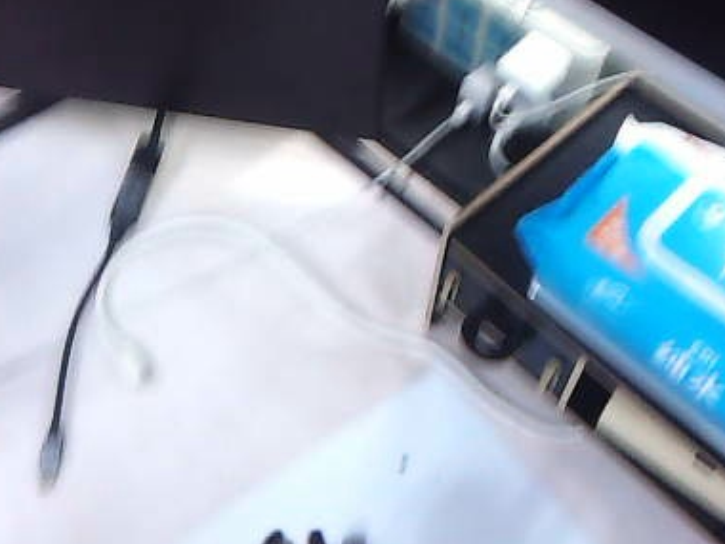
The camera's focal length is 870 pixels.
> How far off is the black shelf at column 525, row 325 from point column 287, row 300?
18.6 centimeters.
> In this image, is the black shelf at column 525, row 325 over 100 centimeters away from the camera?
No.
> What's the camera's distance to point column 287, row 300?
62.2 centimeters.
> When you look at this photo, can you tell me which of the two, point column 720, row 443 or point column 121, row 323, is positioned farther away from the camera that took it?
Point column 121, row 323.
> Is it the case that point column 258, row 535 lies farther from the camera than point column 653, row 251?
Yes.
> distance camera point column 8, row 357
59.1 centimeters.
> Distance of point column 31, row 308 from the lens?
61.2 centimeters.
